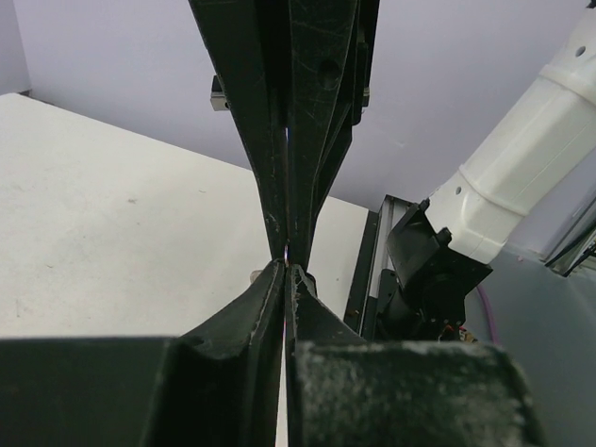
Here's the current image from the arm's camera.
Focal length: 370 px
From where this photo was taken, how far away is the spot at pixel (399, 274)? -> 34.1cm.
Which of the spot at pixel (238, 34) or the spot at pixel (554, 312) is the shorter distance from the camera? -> The spot at pixel (238, 34).
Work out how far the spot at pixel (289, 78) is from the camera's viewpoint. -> 13.7cm.
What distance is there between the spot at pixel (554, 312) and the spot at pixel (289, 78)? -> 54.6cm.
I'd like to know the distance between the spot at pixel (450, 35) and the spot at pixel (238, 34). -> 49.0cm.
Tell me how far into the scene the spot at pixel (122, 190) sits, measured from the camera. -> 52.0cm.
